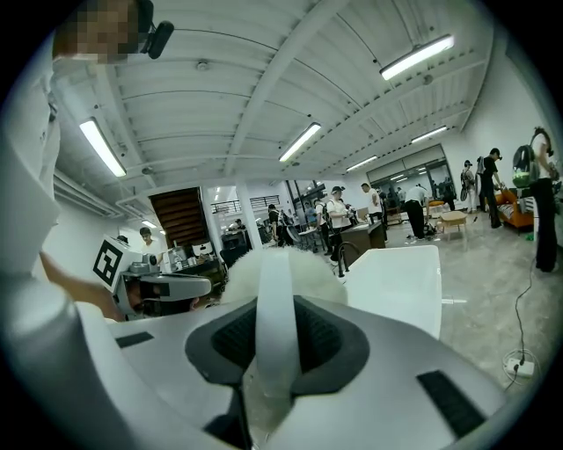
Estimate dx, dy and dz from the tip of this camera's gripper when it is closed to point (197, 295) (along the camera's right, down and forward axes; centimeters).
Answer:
(-12.0, 4.7, 6.2)

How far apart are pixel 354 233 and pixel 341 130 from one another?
2186 mm

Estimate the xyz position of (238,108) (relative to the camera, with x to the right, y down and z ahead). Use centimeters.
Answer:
(-60.9, -172.0, 144.5)

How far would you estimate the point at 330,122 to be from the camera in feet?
7.073

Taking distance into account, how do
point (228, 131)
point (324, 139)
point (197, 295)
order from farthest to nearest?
point (324, 139), point (228, 131), point (197, 295)

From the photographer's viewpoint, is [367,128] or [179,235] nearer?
[367,128]

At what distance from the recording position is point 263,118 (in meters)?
1.760

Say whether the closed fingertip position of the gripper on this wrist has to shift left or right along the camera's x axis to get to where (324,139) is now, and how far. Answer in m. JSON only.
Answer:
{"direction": "right", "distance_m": 0.981}

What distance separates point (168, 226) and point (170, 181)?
1.476 meters

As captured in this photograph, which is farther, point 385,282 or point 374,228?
point 374,228

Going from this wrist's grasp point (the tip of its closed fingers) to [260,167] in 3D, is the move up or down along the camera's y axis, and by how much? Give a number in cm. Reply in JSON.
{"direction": "up", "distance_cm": 174.7}

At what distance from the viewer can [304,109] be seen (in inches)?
68.61

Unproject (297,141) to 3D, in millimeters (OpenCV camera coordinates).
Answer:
(287, -1600, 2123)

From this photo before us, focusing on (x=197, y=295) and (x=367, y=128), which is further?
(x=367, y=128)

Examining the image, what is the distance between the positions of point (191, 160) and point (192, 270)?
2.102 metres

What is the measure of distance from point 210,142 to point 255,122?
852mm

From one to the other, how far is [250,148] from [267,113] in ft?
2.923

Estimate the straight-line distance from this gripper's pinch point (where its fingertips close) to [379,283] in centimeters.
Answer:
160.4

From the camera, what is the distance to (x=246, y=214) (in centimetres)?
324.3

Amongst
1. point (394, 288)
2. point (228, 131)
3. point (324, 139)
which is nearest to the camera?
point (394, 288)

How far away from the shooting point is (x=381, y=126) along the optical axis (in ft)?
7.656

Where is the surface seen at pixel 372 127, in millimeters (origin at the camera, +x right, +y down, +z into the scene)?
(2211, -2511, 2380)

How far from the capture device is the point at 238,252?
93.23 inches

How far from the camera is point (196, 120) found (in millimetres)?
1376

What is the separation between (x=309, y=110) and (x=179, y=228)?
4317mm

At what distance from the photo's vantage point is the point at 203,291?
0.178 m

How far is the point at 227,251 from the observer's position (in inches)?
88.62
